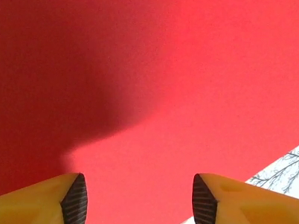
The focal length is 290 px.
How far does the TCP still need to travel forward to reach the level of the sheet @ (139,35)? 2.7 cm
